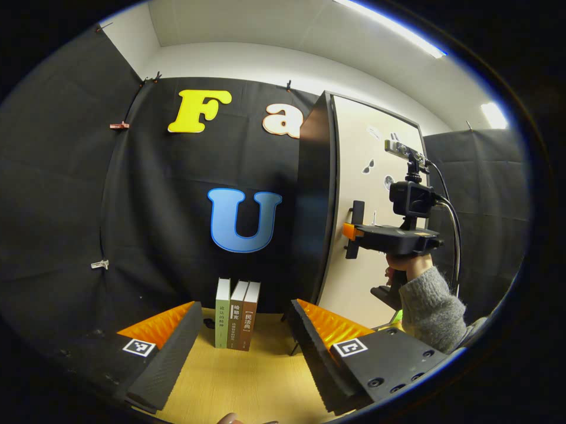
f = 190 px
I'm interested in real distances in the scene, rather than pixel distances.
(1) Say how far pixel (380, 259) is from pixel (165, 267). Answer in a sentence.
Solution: I get 0.873 metres.
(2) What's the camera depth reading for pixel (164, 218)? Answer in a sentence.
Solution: Its depth is about 0.707 metres.
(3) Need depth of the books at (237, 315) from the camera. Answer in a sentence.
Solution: It's roughly 0.471 metres from the lens.
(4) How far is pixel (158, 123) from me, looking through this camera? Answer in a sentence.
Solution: It's 0.674 metres away.
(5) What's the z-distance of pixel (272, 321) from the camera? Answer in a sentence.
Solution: The camera is 0.706 metres from pixel (272, 321).
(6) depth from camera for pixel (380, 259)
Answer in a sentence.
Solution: It's roughly 0.492 metres from the lens.
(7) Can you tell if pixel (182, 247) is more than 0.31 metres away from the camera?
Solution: yes
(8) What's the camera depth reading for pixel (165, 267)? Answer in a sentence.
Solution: I'd say 0.721 metres.
